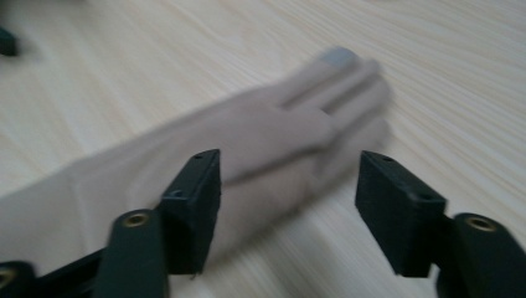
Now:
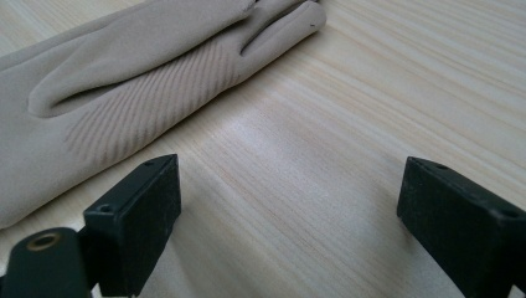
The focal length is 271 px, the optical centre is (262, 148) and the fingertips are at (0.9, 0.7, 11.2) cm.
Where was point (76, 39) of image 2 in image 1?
[167, 134]
